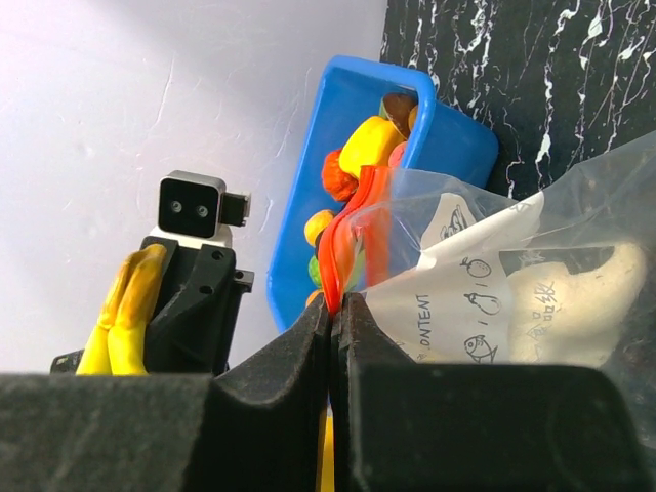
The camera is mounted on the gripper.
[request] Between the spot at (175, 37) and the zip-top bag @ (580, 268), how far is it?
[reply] 64.2 cm
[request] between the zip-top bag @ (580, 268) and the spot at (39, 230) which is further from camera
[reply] The spot at (39, 230)
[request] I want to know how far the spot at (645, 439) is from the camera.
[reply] 2.9 cm
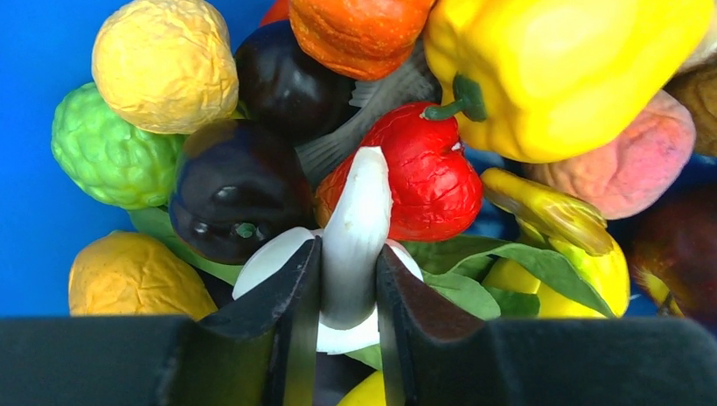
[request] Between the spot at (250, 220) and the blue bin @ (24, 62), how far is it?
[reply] 14.3 cm
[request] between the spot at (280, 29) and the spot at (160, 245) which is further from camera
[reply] The spot at (160, 245)
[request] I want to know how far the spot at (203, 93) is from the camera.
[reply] 15.4 cm
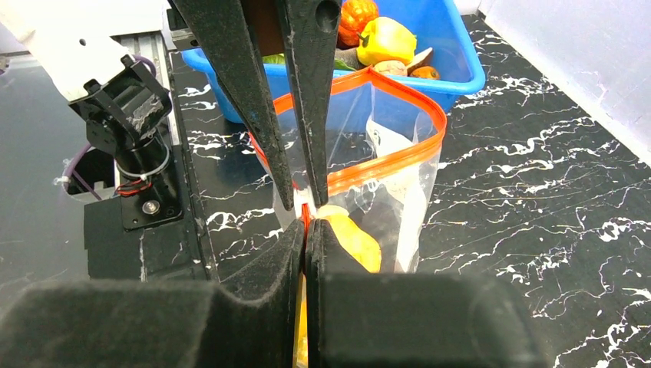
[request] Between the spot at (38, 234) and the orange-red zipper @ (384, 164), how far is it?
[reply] 42.8 cm
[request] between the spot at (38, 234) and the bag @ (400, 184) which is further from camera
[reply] The spot at (38, 234)
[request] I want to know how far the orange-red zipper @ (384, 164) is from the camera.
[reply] 17.6 cm
